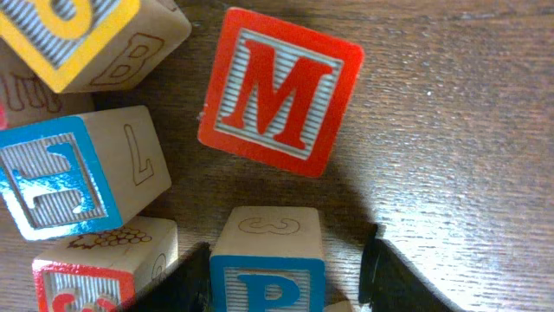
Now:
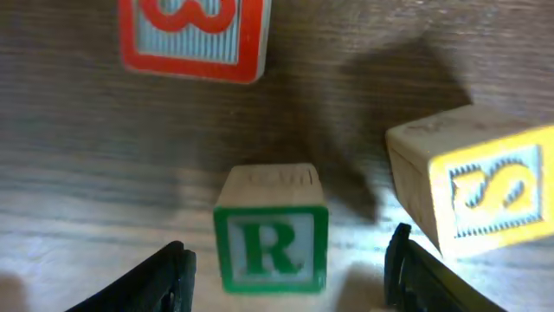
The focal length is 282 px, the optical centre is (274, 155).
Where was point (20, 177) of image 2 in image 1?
out of view
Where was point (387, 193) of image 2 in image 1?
out of view
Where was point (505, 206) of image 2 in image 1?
out of view
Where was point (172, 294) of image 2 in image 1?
on the gripper
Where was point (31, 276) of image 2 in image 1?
out of view
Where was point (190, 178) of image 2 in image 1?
out of view
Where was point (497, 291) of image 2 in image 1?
out of view
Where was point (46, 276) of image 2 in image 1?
out of view
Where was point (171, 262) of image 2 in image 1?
on the gripper
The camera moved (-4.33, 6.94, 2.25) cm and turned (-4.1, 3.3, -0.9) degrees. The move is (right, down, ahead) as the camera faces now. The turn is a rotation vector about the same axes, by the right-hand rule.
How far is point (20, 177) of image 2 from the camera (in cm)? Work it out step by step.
In image 1: out of view, so can't triangulate
Estimated depth: about 10.6 cm
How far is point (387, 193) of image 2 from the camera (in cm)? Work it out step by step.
In image 1: out of view, so can't triangulate
Estimated depth: about 10.5 cm
